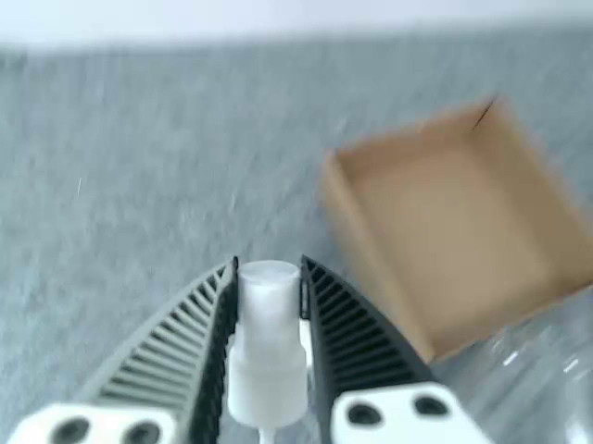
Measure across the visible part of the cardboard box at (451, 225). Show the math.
Actual size ≈ 19.0 cm
Endpoints: (353, 273), (550, 177)
Size in pixels = sqrt((550 - 353)^2 + (273 - 177)^2) = 219 px
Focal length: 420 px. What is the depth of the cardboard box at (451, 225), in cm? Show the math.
Distance = focal length * actual size / size in pixels = 420 * 19.0 / 219 = 36.4 cm
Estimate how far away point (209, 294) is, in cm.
11.5
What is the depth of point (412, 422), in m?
0.07
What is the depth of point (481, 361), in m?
0.32
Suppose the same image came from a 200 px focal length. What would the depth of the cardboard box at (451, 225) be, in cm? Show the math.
Distance = focal length * actual size / size in pixels = 200 * 19.0 / 219 = 17.4 cm
